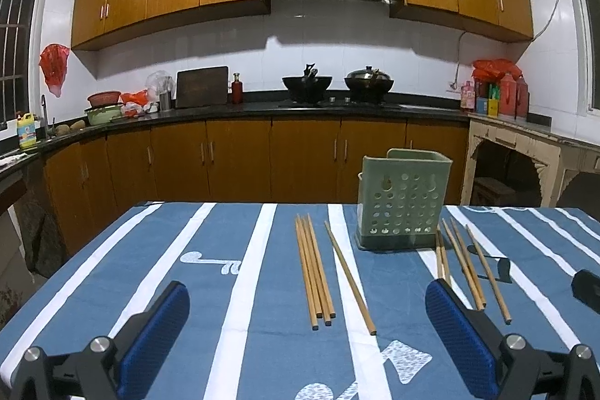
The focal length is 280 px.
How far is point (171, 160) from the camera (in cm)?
158.9
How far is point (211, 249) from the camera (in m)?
0.424
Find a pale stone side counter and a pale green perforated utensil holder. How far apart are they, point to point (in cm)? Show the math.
Pale stone side counter: at (551, 162), depth ≈ 79.5 cm
Pale green perforated utensil holder: at (404, 200), depth ≈ 40.1 cm
Offset across the image ≈ 81.0 cm
Depth offset = 79.5 - 40.1 = 39.4 cm
Total distance = √(offset across the image² + depth offset²) = √(81.0² + 39.4²) = 90.1 cm
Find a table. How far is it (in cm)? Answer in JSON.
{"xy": [236, 365], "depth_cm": 23.1}
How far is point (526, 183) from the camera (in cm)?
135.2
